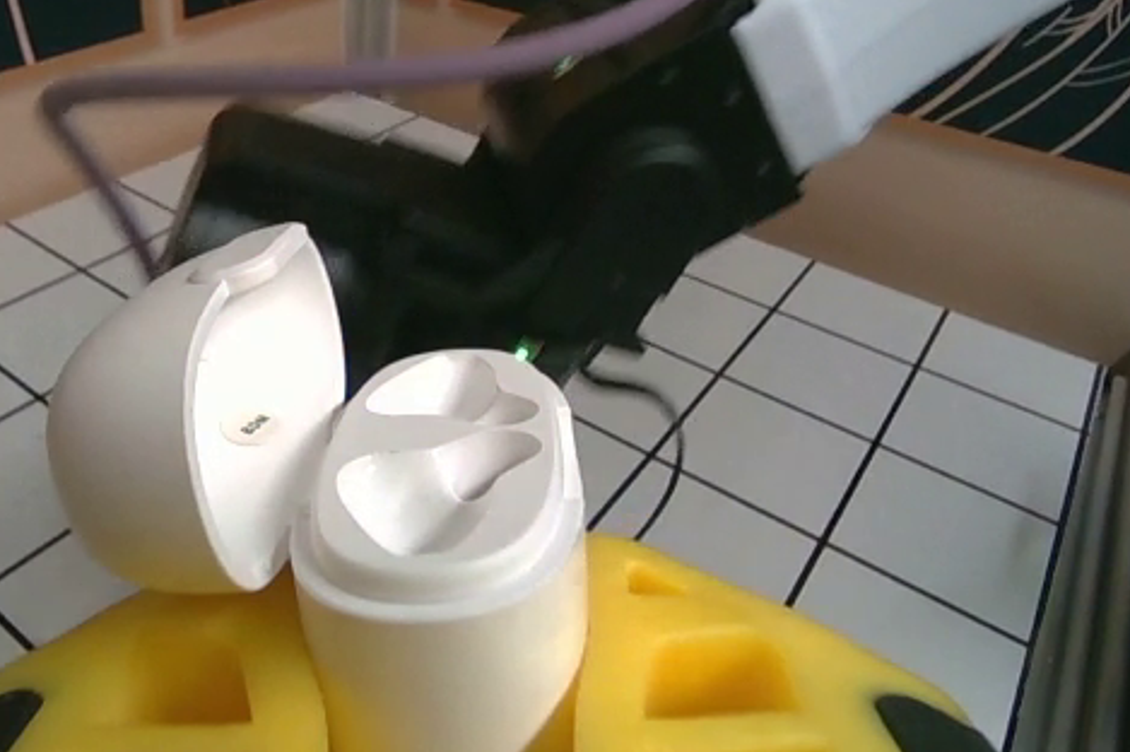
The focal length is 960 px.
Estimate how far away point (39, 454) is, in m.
0.524
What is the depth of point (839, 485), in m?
0.537
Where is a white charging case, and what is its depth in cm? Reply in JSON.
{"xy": [442, 555], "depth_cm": 6.1}
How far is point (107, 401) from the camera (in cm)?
6.4
